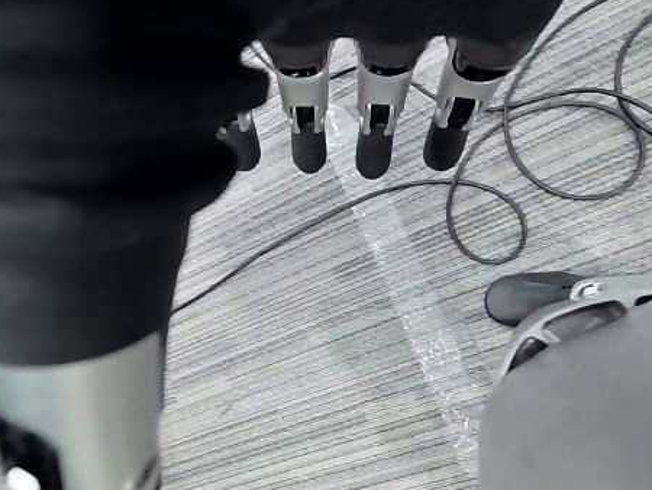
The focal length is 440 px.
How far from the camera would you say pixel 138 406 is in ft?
0.221

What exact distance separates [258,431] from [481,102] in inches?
24.60

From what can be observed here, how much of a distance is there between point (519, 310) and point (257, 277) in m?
0.360

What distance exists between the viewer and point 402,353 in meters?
0.606

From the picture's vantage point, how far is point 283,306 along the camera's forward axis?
65.4 cm

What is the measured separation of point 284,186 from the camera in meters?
0.666

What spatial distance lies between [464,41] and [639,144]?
0.558 metres

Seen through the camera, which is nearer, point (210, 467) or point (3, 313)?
point (3, 313)

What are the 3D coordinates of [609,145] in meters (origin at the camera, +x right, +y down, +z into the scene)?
(0.340, -0.120, 0.551)

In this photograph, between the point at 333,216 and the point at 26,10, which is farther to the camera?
the point at 333,216

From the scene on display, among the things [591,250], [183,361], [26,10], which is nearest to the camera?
[26,10]

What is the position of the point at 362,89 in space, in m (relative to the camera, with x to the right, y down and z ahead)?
(0.013, -0.057, 0.160)

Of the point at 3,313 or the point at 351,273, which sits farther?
the point at 351,273

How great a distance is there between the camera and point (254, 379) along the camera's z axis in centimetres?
66.4

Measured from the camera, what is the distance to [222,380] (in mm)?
679

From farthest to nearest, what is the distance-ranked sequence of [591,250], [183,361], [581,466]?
1. [183,361]
2. [591,250]
3. [581,466]

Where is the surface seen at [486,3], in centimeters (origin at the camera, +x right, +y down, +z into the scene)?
(3.2, -4.8, 8.9)

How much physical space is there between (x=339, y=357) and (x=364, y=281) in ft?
0.372

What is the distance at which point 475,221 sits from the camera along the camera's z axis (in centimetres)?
59.2

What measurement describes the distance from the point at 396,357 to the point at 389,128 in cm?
47.7

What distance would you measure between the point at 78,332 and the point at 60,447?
0.059 feet

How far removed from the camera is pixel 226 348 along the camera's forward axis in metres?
0.679

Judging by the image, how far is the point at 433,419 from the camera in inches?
23.26
